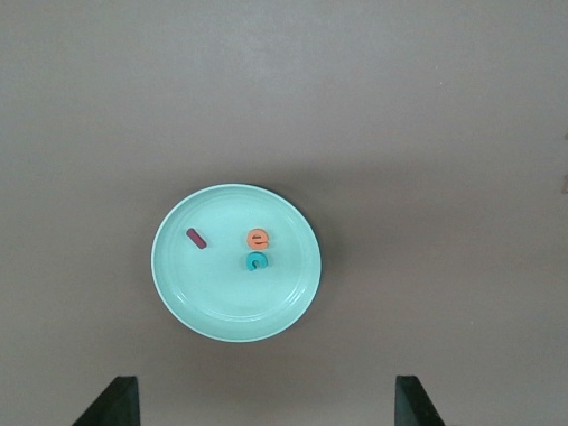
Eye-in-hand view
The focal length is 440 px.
Q: Guess how far the spot at pixel x=350, y=367 is from the lens. Use cm.
A: 57
Q: What depth does the camera see the spot at pixel x=165, y=161 at? Use cm.
A: 50
Q: Which is at a greater distance from the camera, the spot at pixel x=532, y=51 or the spot at pixel x=456, y=372?
A: spot at pixel x=456, y=372
Q: What depth would a depth sensor at the camera report for the spot at pixel x=236, y=120? Use cm.
A: 49
Q: Let me know whether the spot at pixel x=531, y=169 is farther from the camera than 20 centimetres. True or false?
A: true
Q: Need depth of the spot at pixel x=273, y=43 from the camera. Use cm.
A: 47
